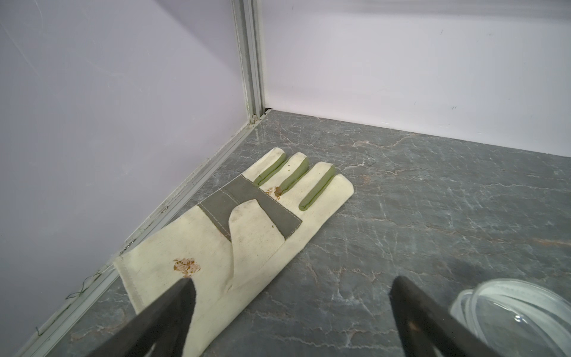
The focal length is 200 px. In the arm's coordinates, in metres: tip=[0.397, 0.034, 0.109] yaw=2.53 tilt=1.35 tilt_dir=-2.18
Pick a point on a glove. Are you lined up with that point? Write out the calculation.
Glove: pixel (247, 232)
Where the gripper would land, going straight down: (288, 348)
Error right in the picture ~ -0.045 m
Error up in the picture ~ 0.094 m
Picture right, in the arm's axes = (cos(yaw), sin(yaw)) = (cos(2.53), sin(2.53)) = (-0.819, 0.574)
Picture up, in the arm's axes = (-sin(yaw), cos(yaw)) = (-0.574, -0.819)
Move = error right * picture right + error up * picture up = -0.045 * (-0.819, 0.574) + 0.094 * (-0.574, -0.819) = (-0.017, -0.103) m
Goal = tip + move = (0.397, 0.034) + (-0.017, -0.103) = (0.380, -0.069) m
Length of the move = sqrt((-0.017)**2 + (-0.103)**2) = 0.104 m
Lined up (within 0.02 m)? 0.104 >= 0.02, so no
